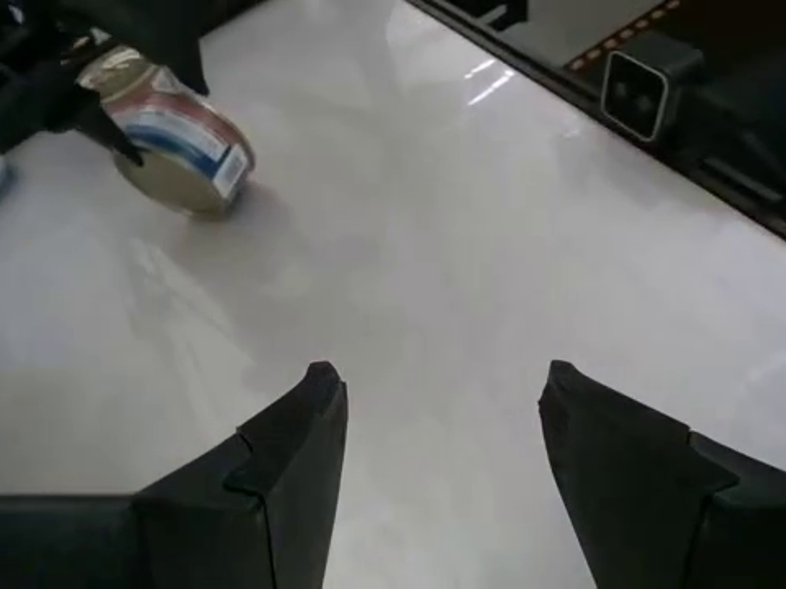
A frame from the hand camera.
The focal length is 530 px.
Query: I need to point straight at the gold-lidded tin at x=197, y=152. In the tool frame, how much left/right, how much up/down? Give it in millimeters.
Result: The sideways and vertical offset from the gripper's axis to the gold-lidded tin at x=197, y=152 is 131 mm left and 30 mm up.
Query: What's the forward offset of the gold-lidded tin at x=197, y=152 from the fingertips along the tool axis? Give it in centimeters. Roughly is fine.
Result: About 24 cm, forward only.
